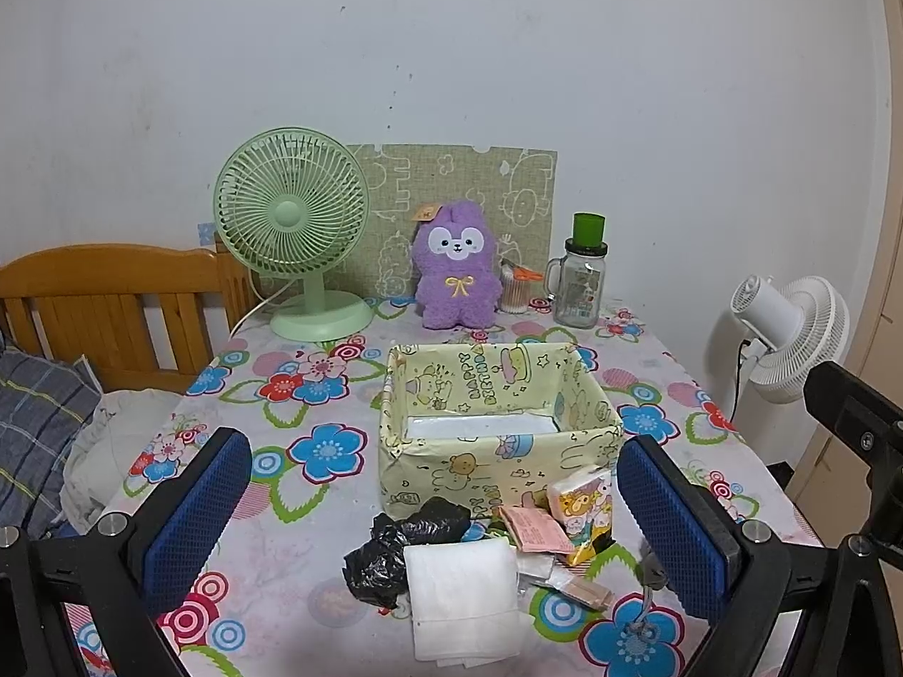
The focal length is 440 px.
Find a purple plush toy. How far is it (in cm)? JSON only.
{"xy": [453, 264], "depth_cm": 68.9}
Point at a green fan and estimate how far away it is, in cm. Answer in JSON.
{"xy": [299, 236], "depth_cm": 55.5}
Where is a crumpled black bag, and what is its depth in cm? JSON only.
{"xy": [399, 546], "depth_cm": 27.4}
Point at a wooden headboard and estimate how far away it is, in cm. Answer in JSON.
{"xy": [99, 307], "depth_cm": 78.6}
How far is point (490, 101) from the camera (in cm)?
69.7
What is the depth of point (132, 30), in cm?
59.3
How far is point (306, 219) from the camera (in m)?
0.545
